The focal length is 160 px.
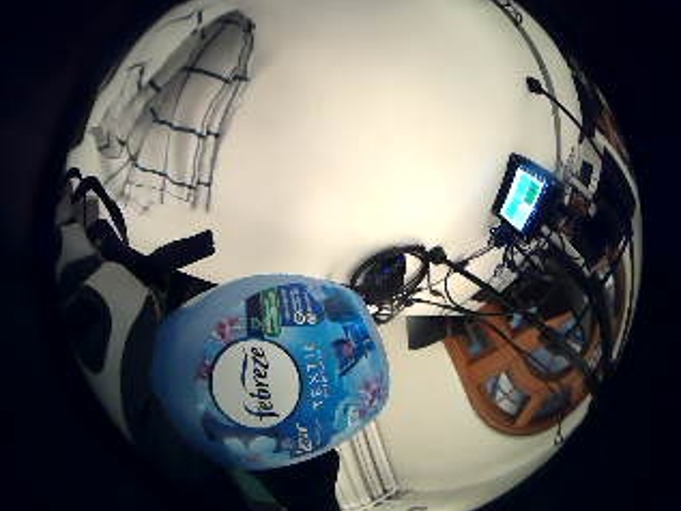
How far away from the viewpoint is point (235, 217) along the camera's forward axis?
7.17 inches

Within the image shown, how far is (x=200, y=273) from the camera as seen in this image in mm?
233

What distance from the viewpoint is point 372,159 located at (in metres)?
0.15

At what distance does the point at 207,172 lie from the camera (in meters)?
0.14

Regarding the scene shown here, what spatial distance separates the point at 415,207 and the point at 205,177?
10.81 inches

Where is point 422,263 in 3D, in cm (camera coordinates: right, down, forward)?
(15.6, 1.6, 28.9)

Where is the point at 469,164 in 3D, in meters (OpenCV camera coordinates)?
(0.178, -0.124, 0.161)

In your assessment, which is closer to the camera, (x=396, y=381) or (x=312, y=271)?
(x=312, y=271)

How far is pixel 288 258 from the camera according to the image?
240 mm

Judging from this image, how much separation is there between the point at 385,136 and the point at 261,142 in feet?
0.42

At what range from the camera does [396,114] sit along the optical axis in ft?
0.40

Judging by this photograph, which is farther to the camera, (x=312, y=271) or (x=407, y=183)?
(x=312, y=271)

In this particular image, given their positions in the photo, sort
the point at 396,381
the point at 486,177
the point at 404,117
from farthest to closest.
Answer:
the point at 396,381, the point at 486,177, the point at 404,117

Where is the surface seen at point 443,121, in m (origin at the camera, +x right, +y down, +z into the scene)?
(0.115, -0.150, 0.123)

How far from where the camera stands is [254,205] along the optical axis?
175 mm

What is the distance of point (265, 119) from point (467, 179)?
0.872 ft

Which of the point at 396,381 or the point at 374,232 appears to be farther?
the point at 396,381

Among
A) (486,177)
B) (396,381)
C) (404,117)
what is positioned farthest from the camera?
(396,381)

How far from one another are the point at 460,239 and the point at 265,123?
1.153 feet

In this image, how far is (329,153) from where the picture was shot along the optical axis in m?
0.15

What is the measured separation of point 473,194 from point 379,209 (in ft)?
0.54

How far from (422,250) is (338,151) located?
20.7 cm

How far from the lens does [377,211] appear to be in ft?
0.66
